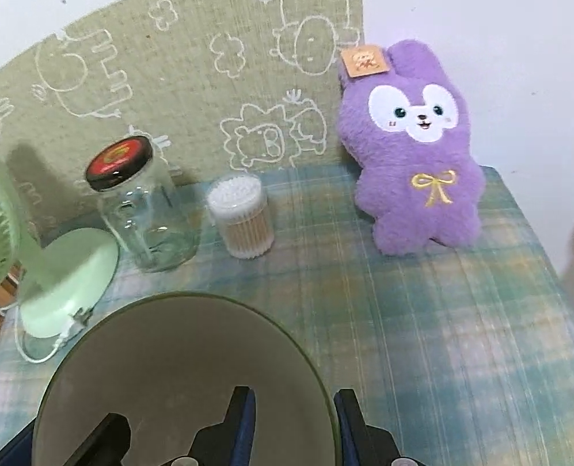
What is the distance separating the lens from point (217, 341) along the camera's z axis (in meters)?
0.133

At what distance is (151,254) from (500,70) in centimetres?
46.6

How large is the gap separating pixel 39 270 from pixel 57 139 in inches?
6.92

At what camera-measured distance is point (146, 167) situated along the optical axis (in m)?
0.314

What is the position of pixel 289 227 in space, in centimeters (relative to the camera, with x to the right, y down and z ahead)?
(0.3, -0.6, 40.3)

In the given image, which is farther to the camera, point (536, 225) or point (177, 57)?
point (536, 225)

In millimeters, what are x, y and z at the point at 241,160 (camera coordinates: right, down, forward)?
(-59, -96, 457)

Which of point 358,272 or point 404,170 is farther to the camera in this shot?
point 358,272

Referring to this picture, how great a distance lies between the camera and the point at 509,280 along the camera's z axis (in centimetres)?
30.7

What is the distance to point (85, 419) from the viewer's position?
0.391ft

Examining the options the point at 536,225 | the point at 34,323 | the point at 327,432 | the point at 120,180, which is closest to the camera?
the point at 327,432

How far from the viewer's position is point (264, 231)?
36.8 cm

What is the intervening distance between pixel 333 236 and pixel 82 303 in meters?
0.301

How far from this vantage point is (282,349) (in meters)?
0.114

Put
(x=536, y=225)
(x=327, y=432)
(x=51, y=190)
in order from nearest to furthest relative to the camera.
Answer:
(x=327, y=432) < (x=51, y=190) < (x=536, y=225)

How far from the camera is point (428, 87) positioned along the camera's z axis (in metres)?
0.315

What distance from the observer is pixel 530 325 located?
0.268 meters

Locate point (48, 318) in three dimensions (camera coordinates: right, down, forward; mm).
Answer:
(-291, 88, 352)

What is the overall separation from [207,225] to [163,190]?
0.341 ft

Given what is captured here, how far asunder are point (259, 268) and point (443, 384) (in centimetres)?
21.2

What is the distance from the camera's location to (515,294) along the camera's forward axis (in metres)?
0.294

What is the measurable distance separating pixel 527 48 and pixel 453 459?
45.9cm

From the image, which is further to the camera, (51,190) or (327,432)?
(51,190)
